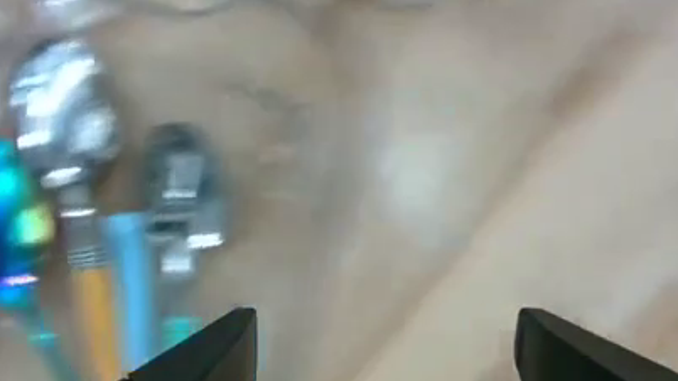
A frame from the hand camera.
[request] How far into the scene is the point at (5, 364), counting from the camera?
[reply] 242mm
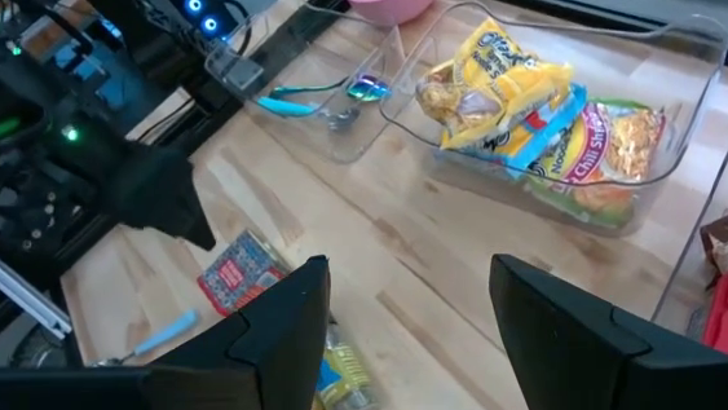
[request] How far into the scene is the point at (186, 31), counting from the camera?
[reply] 591mm
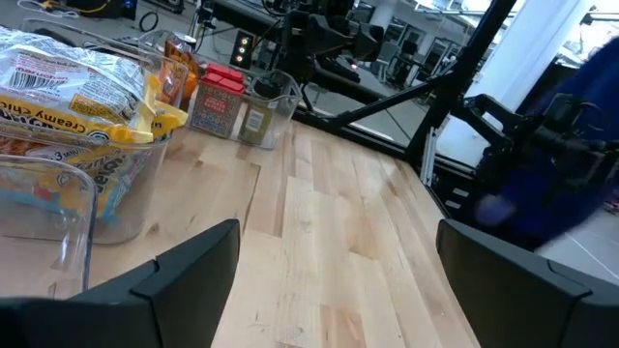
[request] How far into the scene is the point at (394, 304), counting from the camera?
[reply] 341mm
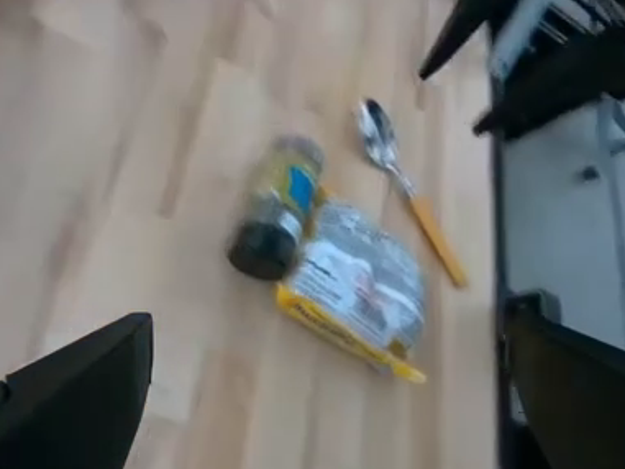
[request] How far into the scene is the point at (486, 145), counting from the camera?
[reply] 594mm
